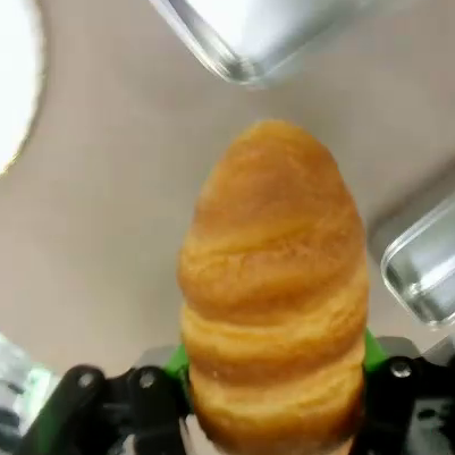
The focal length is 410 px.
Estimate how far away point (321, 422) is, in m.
0.090
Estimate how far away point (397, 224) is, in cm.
35.0
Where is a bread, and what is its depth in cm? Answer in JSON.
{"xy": [272, 268], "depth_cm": 8.6}
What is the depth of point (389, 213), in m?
0.371
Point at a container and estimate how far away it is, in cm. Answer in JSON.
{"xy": [247, 6], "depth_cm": 27.4}
